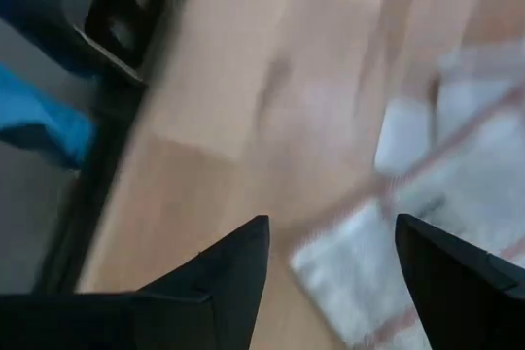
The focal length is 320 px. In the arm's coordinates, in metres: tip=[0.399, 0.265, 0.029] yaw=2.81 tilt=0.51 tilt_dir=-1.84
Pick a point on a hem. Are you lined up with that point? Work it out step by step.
Hem: pixel (355, 247)
Spot straight below the gripper: (331, 227)
Error right in the image: about 0.011 m
Error up in the image: about -0.008 m
Image right, in the arm's axes = (cos(yaw), sin(yaw)) = (cos(2.81), sin(2.81)) = (-0.946, 0.326)
Image up, in the arm's axes = (-sin(yaw), cos(yaw)) = (-0.326, -0.946)
Move = error right * image right + error up * image up = 0.011 * (-0.946, 0.326) + (-0.008) * (-0.326, -0.946) = (-0.008, 0.011) m
Goal = tip + move = (0.399, 0.265) + (-0.008, 0.011) = (0.391, 0.276) m
Distance to move = sqrt((-0.008)^2 + 0.011^2) = 0.014 m
Lined up (within 0.02 m)? 0.014 < 0.02, so yes
